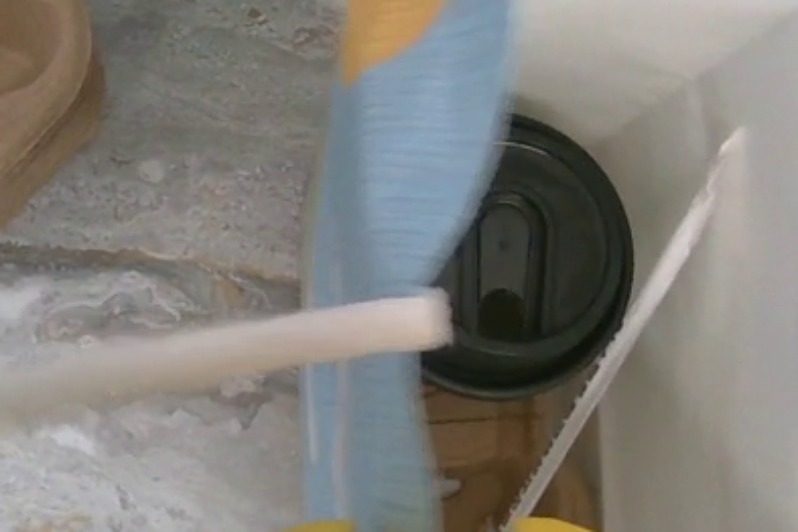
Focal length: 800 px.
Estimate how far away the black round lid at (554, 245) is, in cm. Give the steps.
True size ≈ 7.9 cm
Endpoints: (484, 397), (593, 161)
Size in pixels = √((593 − 484)² + (397 − 161)²) = 260 px
Distance = focal length × true size ÷ size in pixels = 800 × 7.9 ÷ 260 = 24.3 cm
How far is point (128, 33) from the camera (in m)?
0.349
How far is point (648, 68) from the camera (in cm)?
23.5
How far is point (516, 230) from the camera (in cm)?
23.5
